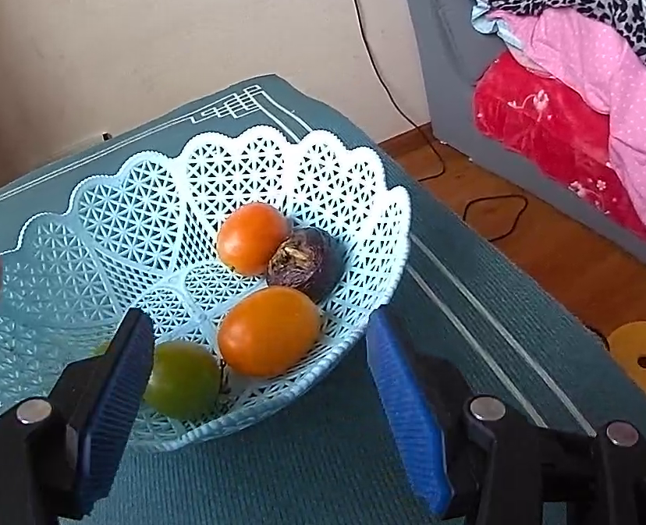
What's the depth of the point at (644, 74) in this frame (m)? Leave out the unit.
0.82
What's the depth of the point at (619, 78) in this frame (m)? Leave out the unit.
0.89
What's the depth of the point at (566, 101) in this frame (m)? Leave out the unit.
1.12
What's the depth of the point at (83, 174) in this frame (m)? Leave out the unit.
0.45
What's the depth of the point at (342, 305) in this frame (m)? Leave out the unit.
0.22
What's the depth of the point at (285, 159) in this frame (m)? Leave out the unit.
0.28
